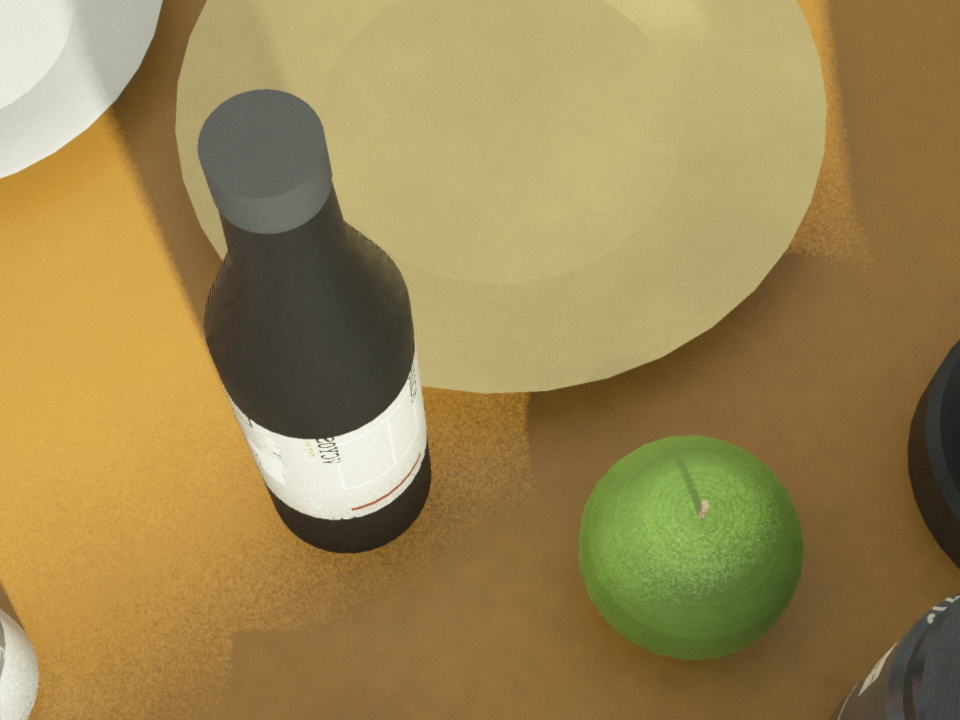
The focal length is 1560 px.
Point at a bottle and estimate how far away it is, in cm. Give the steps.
Position in the image: (311, 332)
Edge pixels: (213, 360), (404, 281)
Span in the image = √((404 - 213)² + (360 - 281)²) = 207 px
Physical span ≈ 5.8 cm
Distance = focal length × physical span / span in the image = 1560 × 5.8 / 207 = 43.7 cm
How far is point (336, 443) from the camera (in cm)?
46.5
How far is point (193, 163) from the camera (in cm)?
60.6
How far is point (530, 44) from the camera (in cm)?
64.9
